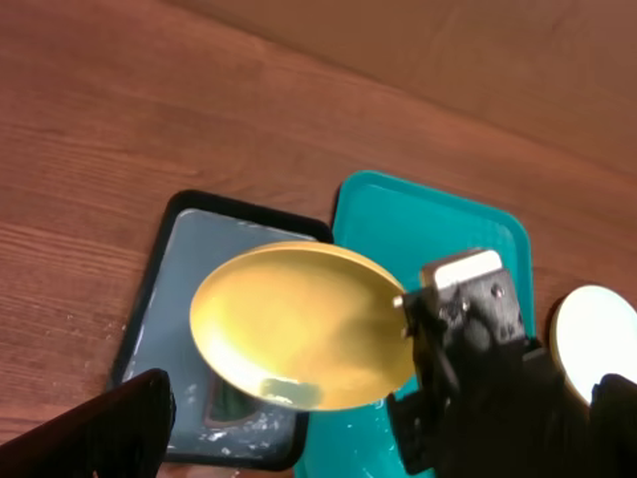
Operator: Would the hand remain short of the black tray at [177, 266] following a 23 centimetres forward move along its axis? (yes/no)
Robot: yes
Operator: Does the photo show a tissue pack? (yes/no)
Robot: no
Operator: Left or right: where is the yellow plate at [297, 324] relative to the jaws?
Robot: left
